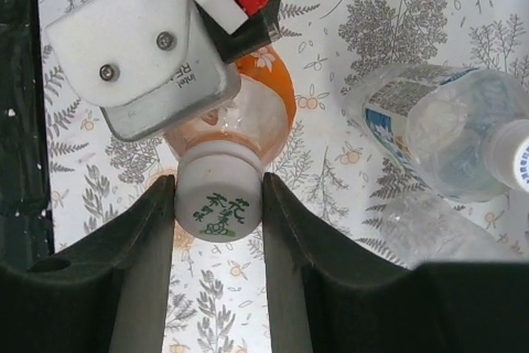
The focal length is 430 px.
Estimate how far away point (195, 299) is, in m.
0.407
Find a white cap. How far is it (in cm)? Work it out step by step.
Position in the image: (218, 181)
Edge pixels: (217, 242), (220, 140)
Span in the image = √((220 - 217)² + (242 - 140)²) = 102 px
Actual span ≈ 3.3 cm
Distance = focal length · actual span / span in the image = 430 · 3.3 / 102 = 13.9 cm
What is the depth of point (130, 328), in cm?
7.7
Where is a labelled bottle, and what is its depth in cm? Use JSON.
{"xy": [422, 228], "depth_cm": 37.5}
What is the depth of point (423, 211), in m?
0.383
